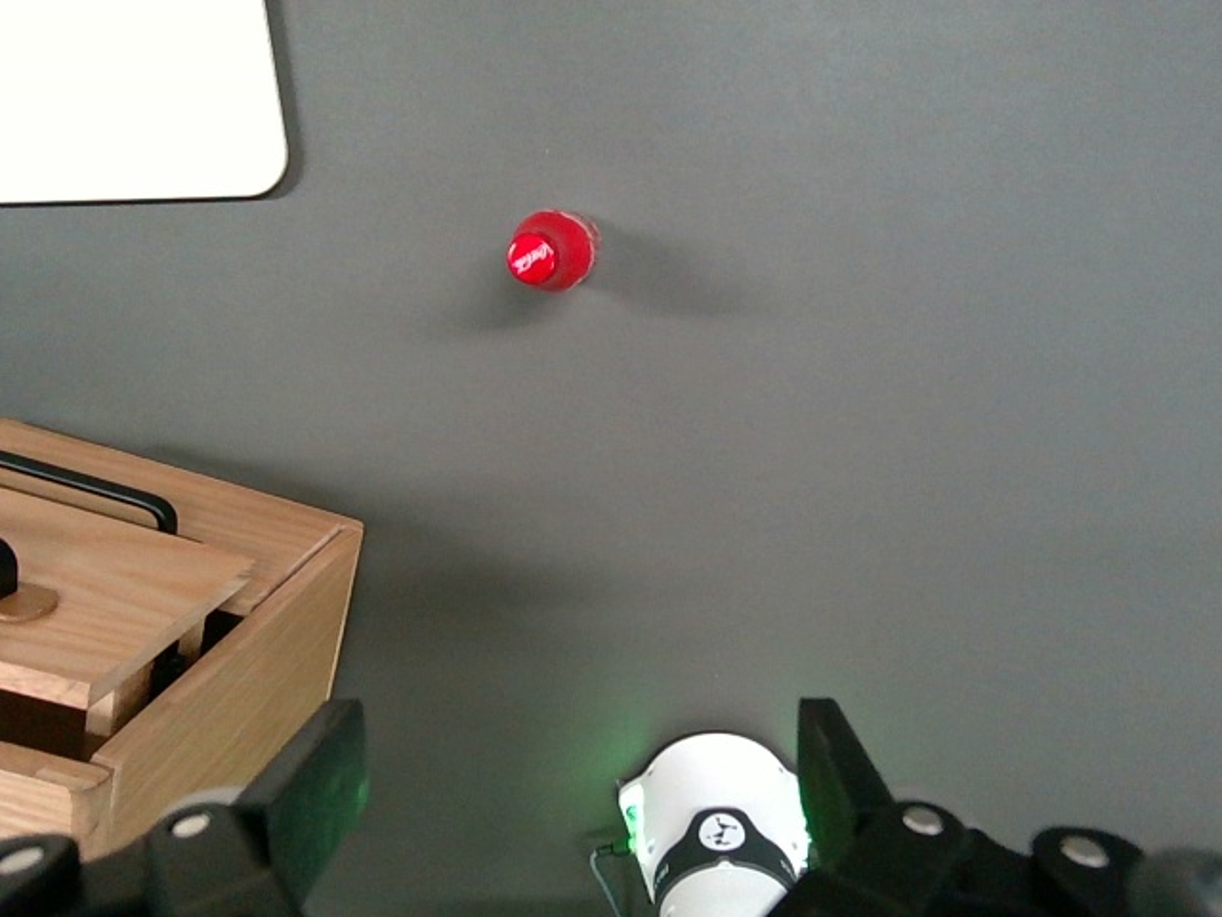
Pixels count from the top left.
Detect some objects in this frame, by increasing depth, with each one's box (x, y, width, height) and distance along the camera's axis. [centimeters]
- red bottle: [506, 210, 94, 82]; 44.4 cm
- white rectangular board: [0, 0, 288, 204]; 53.5 cm
- wooden drawer box: [0, 420, 363, 438]; 59.7 cm

